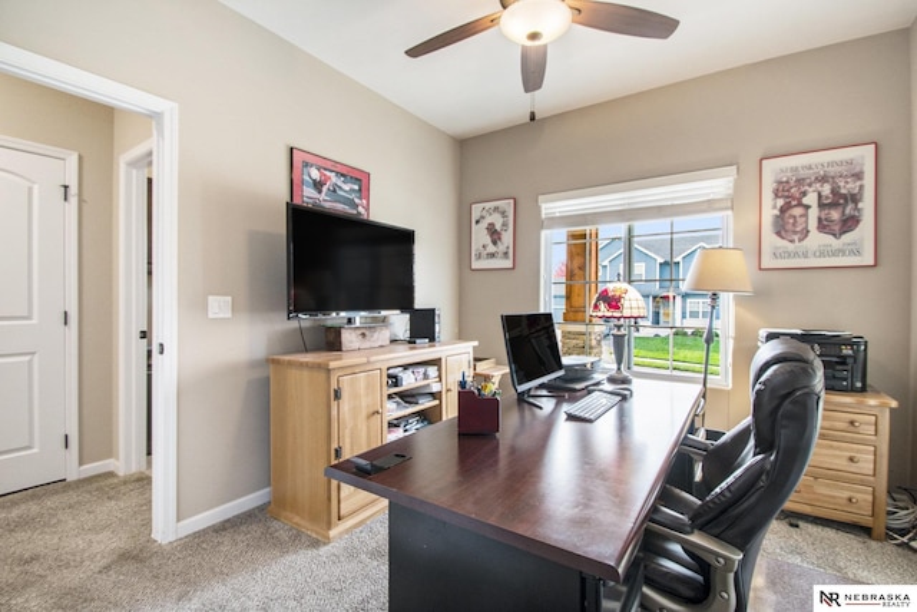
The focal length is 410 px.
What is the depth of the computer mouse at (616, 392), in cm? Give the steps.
Opposite edges: (603, 390), (633, 394)
Actual size ≈ 14.8 cm
Apparent size = √((633 - 603)² + (394 - 390)²) = 30 px
Depth = focal length · actual size / apparent size = 410 · 14.8 / 30 = 202.3 cm
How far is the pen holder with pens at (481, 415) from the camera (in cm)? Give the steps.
Opposite edges: (472, 389), (472, 435)
Actual size ≈ 16.0 cm
Apparent size = 435 - 389 = 46 px
Depth = focal length · actual size / apparent size = 410 · 16.0 / 46 = 142.6 cm
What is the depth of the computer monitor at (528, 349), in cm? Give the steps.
Opposite edges: (513, 313), (528, 396)
Actual size ≈ 39.5 cm
Apparent size = √((528 - 513)² + (396 - 313)²) = 84 px
Depth = focal length · actual size / apparent size = 410 · 39.5 / 84 = 192.8 cm
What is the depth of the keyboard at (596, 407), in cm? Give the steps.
Opposite edges: (572, 419), (617, 395)
Actual size ≈ 22.0 cm
Apparent size = √((617 - 572)² + (419 - 395)²) = 51 px
Depth = focal length · actual size / apparent size = 410 · 22.0 / 51 = 176.9 cm
